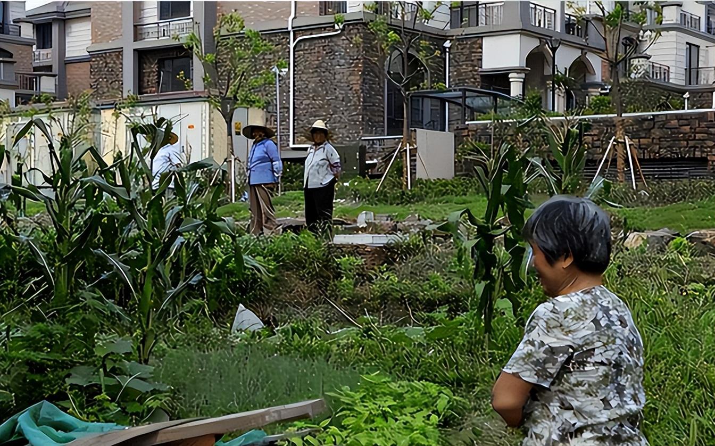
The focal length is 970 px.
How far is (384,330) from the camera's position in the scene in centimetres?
679

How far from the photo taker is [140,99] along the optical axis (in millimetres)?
28391

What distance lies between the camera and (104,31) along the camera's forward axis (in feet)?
110

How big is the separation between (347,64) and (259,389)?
814 inches

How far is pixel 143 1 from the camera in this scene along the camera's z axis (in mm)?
32062

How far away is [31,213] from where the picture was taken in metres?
14.7

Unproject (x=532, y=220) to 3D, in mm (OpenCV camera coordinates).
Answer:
(497, -8, 2750)

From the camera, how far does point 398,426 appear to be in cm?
449

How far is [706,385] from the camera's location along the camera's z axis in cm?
507

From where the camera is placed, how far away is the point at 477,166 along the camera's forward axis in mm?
6168

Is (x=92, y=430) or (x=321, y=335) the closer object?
(x=92, y=430)

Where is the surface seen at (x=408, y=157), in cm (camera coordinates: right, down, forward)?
(100, -128, 1883)

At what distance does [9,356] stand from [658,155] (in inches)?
579

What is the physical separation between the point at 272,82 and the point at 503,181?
2050 centimetres

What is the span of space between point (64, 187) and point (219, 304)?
110 inches

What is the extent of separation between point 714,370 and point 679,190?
10416 mm

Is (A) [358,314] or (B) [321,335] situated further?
(A) [358,314]

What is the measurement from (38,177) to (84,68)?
38.3 feet

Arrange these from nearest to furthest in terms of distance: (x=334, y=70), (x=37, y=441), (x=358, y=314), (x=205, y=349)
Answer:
(x=37, y=441) → (x=205, y=349) → (x=358, y=314) → (x=334, y=70)

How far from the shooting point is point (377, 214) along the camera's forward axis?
48.0 ft

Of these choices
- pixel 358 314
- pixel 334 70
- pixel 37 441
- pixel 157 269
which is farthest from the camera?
pixel 334 70

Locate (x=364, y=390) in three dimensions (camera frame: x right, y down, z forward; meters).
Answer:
(0.03, 0.86, 4.94)

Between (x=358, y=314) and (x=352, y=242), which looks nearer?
(x=358, y=314)
